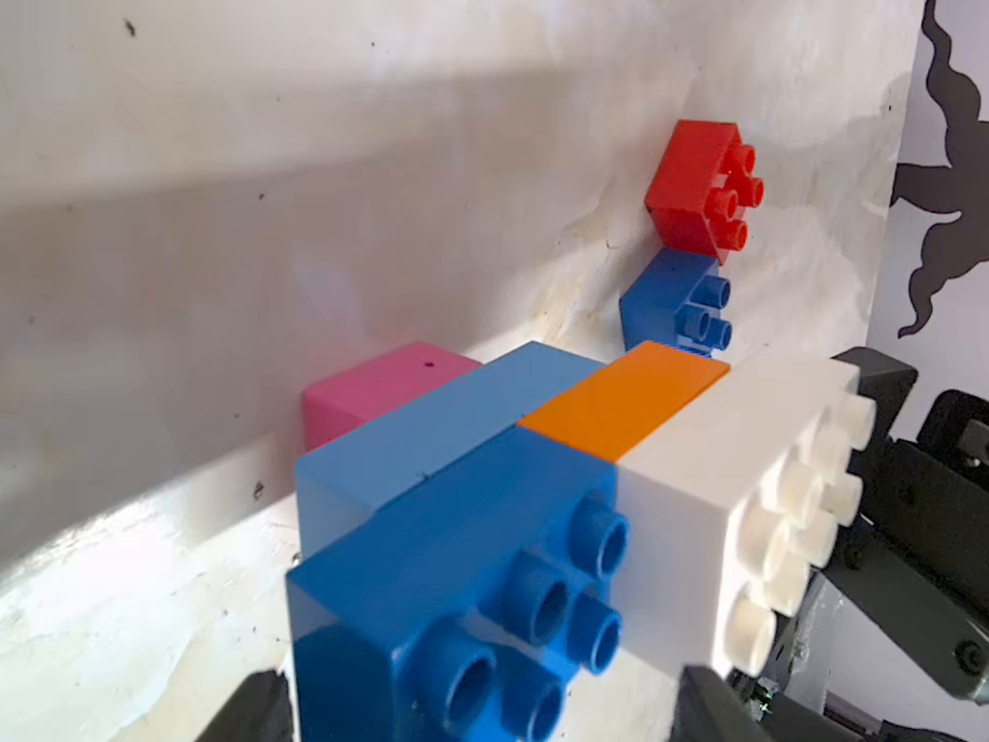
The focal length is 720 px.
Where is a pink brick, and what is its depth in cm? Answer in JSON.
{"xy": [412, 371], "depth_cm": 14.1}
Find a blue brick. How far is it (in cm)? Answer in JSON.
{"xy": [455, 613], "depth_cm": 8.6}
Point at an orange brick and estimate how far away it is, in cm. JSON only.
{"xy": [612, 411], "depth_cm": 12.5}
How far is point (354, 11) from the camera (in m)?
0.124
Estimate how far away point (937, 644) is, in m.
0.195
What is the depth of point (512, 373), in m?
0.136
